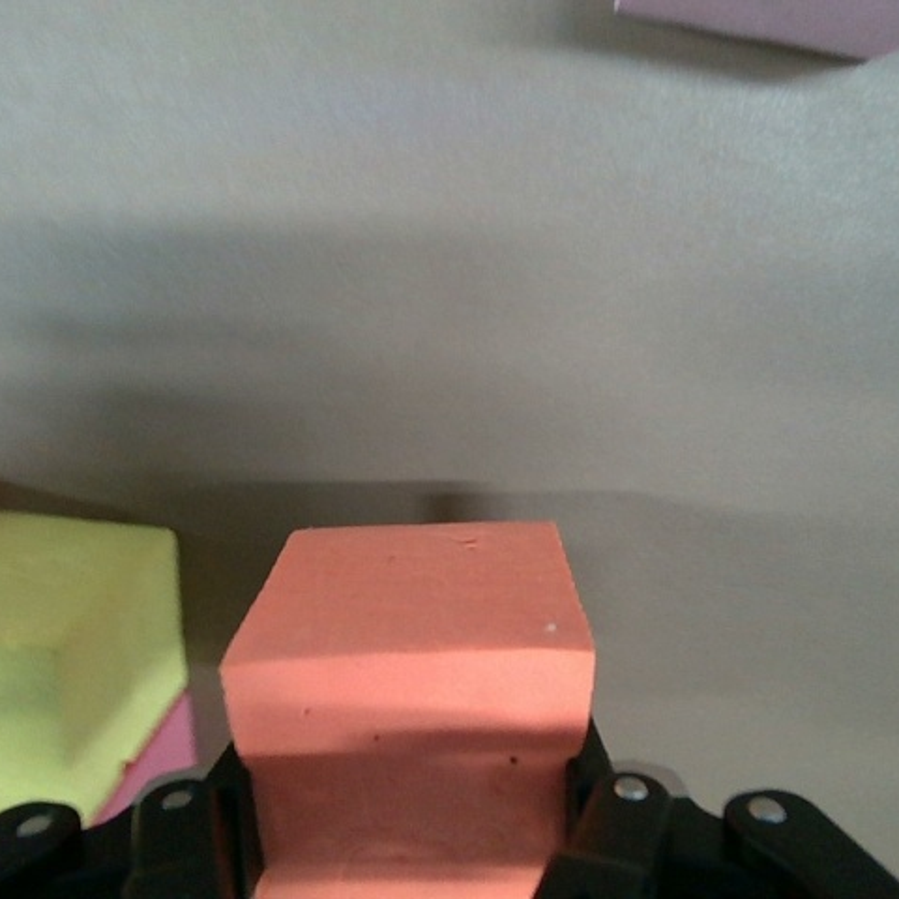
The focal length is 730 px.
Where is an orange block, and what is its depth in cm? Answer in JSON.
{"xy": [411, 665], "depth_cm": 11.4}
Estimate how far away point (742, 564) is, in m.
0.22
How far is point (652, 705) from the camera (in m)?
0.23
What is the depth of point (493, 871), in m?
0.12
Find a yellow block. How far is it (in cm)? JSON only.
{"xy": [27, 669], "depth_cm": 16.7}
